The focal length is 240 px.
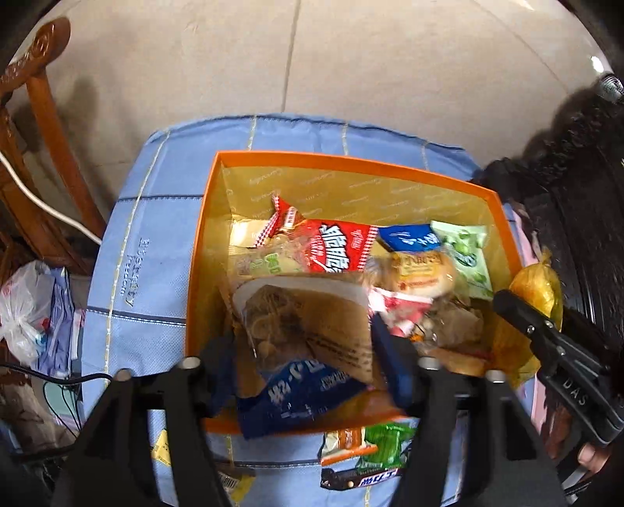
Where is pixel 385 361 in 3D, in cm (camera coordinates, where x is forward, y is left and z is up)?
(8.2, -2.9, -4.0)

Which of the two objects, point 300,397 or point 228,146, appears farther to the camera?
point 228,146

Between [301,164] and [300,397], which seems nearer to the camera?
[300,397]

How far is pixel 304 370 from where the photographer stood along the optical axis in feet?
0.434

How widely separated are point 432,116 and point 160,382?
1.480 feet

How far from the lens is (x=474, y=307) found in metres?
0.232

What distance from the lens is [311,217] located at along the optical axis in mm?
281

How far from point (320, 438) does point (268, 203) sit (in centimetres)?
26.0

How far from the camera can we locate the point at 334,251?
0.718 feet

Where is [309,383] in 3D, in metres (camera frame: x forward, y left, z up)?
(0.129, 0.000, -0.076)

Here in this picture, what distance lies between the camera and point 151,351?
20.5 centimetres

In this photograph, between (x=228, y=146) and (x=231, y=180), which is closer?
(x=231, y=180)

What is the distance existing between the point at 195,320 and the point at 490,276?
322mm

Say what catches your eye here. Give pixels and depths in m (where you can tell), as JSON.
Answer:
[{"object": "blue cloth", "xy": [156, 187], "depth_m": 0.280}, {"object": "blurred brown-and-white snack packet", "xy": [312, 320]}, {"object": "orange box", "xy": [203, 218], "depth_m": 0.155}]

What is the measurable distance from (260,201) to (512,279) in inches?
12.08

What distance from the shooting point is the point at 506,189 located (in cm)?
32.1

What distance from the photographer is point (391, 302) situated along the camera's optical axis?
0.200 meters

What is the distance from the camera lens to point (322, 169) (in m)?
0.210
